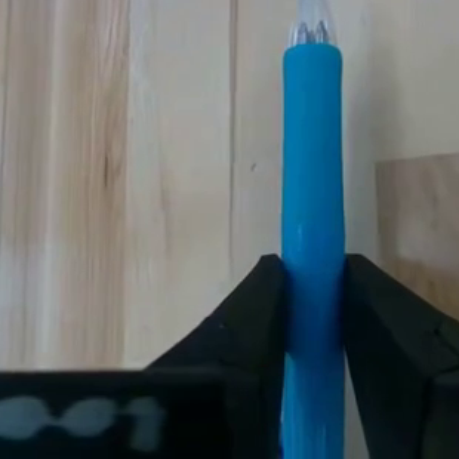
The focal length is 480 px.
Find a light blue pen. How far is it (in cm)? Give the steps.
Position in the image: (313, 206)
Endpoints: (282, 218), (342, 218)
Size in pixels = 342 - 282 = 60 px
Actual size ≈ 1.2 cm
Depth = focal length × actual size / size in pixels = 480 × 1.2 / 60 = 9.6 cm
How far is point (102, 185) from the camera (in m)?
0.164
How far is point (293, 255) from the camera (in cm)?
9.6
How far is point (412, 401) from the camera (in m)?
0.065
